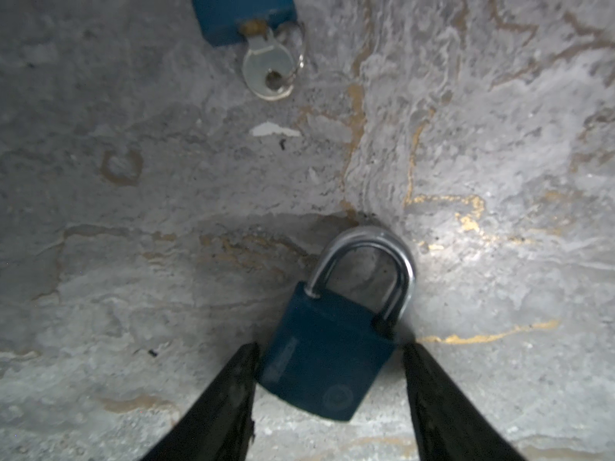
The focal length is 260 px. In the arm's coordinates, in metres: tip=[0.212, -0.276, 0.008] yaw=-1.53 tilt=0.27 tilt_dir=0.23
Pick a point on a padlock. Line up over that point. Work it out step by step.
Padlock: pixel (332, 346)
Spot straight below the gripper: (330, 365)
Error right in the image ≈ 0.002 m
Error up in the image ≈ 0.016 m
Image right, in the arm's axes = (cos(yaw), sin(yaw)) = (cos(-1.53), sin(-1.53)) = (0.041, -0.999)
Image up, in the arm's axes = (-sin(yaw), cos(yaw)) = (0.999, 0.041)
Move = error right · image right + error up · image up = 0.002 · (0.041, -0.999) + 0.016 · (0.999, 0.041) = (0.016, -0.001) m
New position = tip + move = (0.212, -0.276) + (0.016, -0.001) = (0.228, -0.277) m
Distance to move = √(0.016² + (-0.001)²) = 0.016 m
Lined up before the move (within 0.02 m)? 0.016 < 0.02, so yes
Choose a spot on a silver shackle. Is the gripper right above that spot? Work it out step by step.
Silver shackle: pixel (365, 236)
Spot straight below the gripper: (330, 365)
Error right in the image ≈ 0.012 m
Error up in the image ≈ 0.047 m
Image right, in the arm's axes = (cos(yaw), sin(yaw)) = (cos(-1.53), sin(-1.53)) = (0.041, -0.999)
Image up, in the arm's axes = (-sin(yaw), cos(yaw)) = (0.999, 0.041)
Move = error right · image right + error up · image up = 0.012 · (0.041, -0.999) + 0.047 · (0.999, 0.041) = (0.047, -0.010) m
New position = tip + move = (0.212, -0.276) + (0.047, -0.010) = (0.259, -0.286) m
Distance to move = √(0.047² + (-0.010)²) = 0.048 m
Lined up (within 0.02 m)? 0.048 ≥ 0.02, so no
